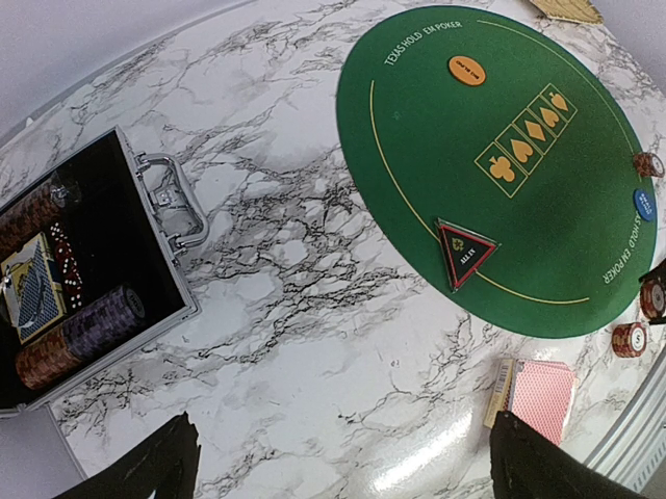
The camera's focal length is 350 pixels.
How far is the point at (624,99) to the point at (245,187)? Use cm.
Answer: The distance of the point at (624,99) from the point at (245,187) is about 63.4 centimetres.
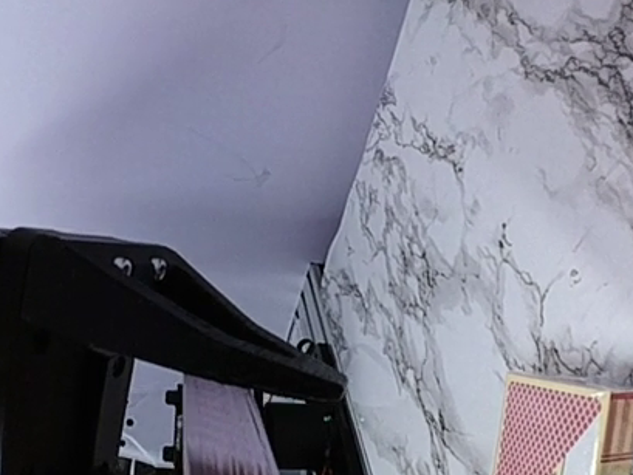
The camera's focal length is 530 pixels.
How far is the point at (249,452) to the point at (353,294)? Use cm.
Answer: The distance of the point at (249,452) from the point at (353,294) is about 40.7 centimetres.
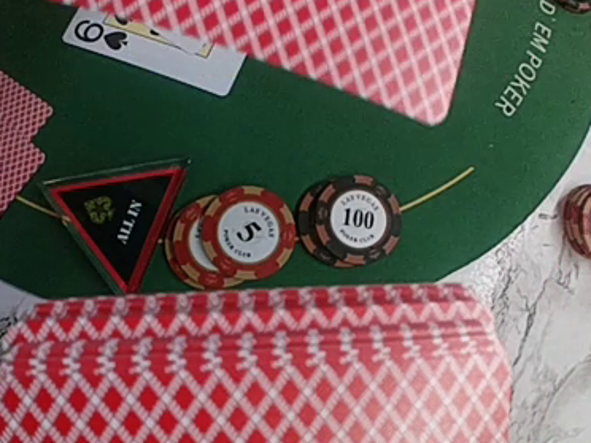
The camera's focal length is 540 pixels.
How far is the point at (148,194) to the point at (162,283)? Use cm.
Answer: The distance of the point at (148,194) from the point at (162,283) is about 3.9 centimetres.
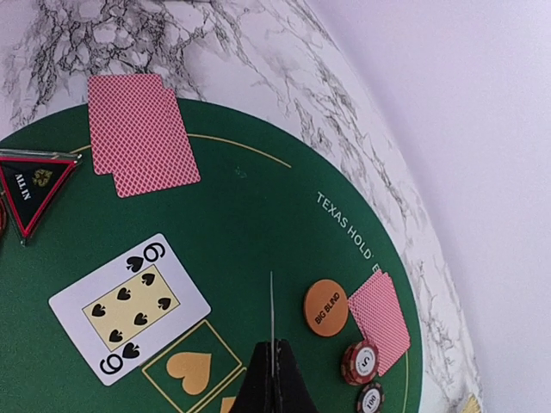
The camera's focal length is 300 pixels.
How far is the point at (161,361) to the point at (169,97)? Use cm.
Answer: The distance of the point at (161,361) from the point at (169,97) is about 19.8 centimetres.
